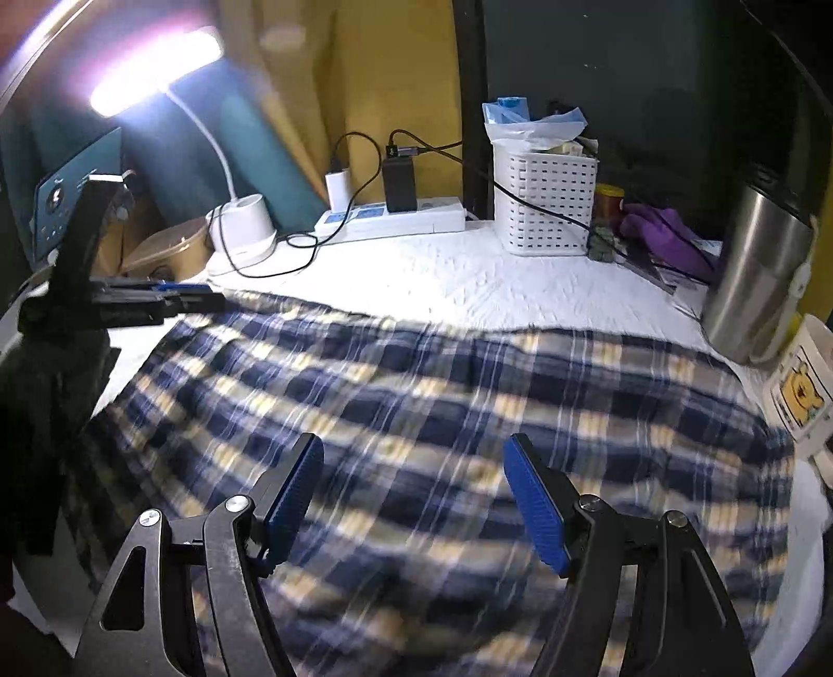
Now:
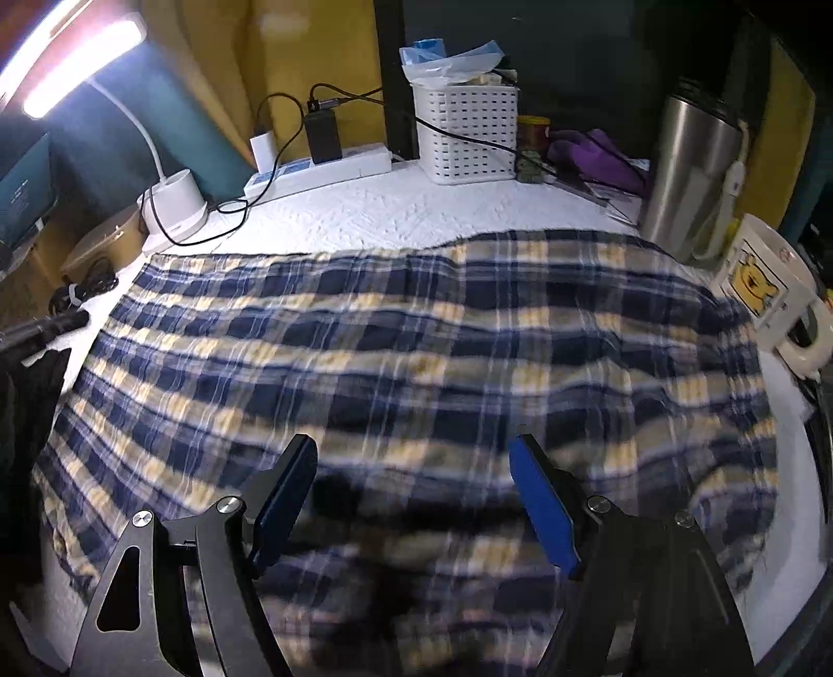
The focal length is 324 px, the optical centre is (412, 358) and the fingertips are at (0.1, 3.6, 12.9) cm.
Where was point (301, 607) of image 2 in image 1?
[308, 669]
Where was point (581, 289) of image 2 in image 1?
[647, 400]
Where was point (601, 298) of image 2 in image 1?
[662, 409]
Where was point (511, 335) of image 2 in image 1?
[569, 441]
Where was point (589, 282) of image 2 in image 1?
[655, 395]
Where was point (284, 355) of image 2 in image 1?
[342, 432]
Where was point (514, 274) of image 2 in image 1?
[586, 376]
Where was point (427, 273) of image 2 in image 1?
[492, 360]
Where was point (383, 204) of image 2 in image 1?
[453, 269]
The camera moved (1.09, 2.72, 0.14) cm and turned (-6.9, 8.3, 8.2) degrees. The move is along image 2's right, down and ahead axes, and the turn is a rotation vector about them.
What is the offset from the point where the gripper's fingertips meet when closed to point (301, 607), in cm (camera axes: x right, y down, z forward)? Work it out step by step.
Match in image 1: (308, 669)
Lens distortion: too large to triangulate
Depth by eye ≈ 9.3 cm
Right of the camera ≈ -4.3 cm
Down from the camera ≈ 9.7 cm
From the fingertips = (right, down, depth) - fingertips = (-4.3, 9.7, 9.3) - (0.1, 3.6, 12.9) = (-4.4, 6.1, -3.6) cm
Between the fingers? no
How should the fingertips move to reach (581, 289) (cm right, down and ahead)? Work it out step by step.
Match in image 1: (647, 400)
Lens distortion: too large to triangulate
Depth by eye ≈ 14.9 cm
Right of the camera ≈ 8.8 cm
Down from the camera ≈ -3.6 cm
From the fingertips = (right, down, depth) - fingertips = (8.8, -3.6, 14.9) - (0.1, 3.6, 12.9) = (8.7, -7.2, 2.0) cm
Between the fingers? no
